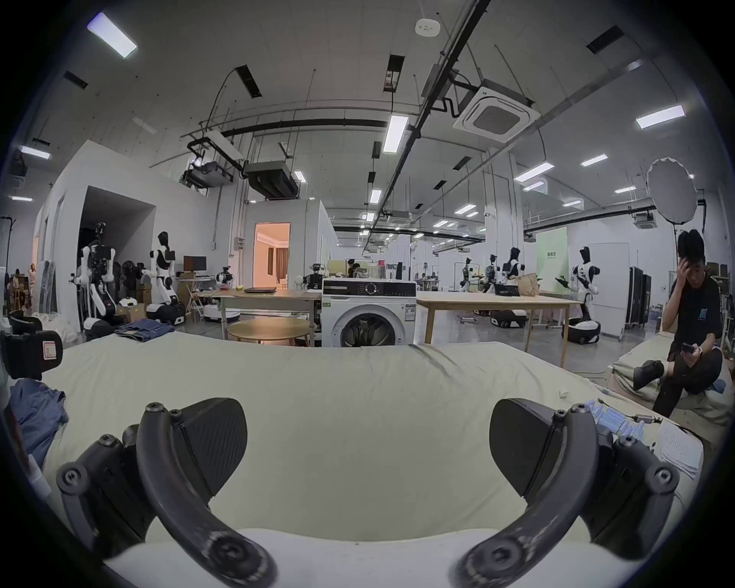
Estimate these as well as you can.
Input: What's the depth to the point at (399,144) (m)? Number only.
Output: 3.53
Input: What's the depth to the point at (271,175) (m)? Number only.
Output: 4.49
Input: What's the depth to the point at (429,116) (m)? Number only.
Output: 4.27
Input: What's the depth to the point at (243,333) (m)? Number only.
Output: 1.44
